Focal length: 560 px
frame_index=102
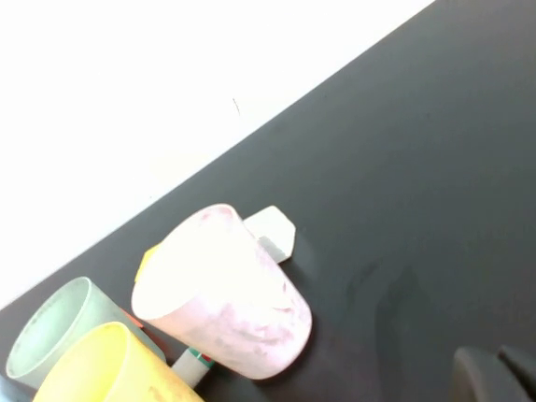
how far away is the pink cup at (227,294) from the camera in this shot Looks like 243 mm.
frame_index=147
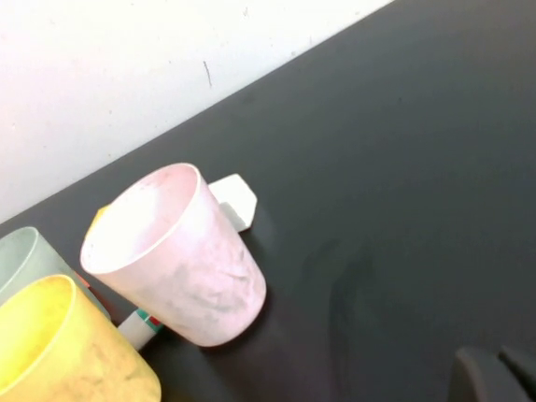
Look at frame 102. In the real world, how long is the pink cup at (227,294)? Best guess, 90 mm.
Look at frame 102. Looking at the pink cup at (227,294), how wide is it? About 59 mm across.
